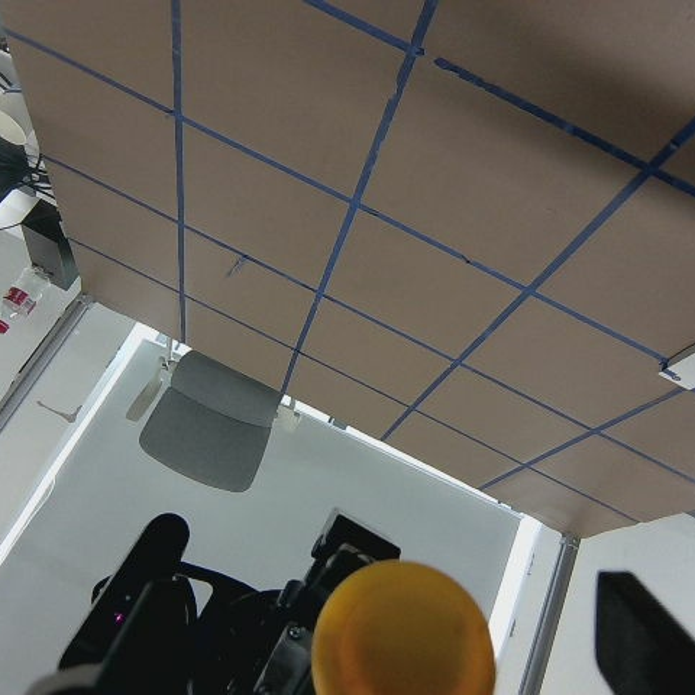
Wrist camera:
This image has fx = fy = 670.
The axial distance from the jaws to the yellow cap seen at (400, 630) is 0.02 metres.
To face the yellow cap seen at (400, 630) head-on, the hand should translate 0.01 metres to the right and 0.02 metres down.
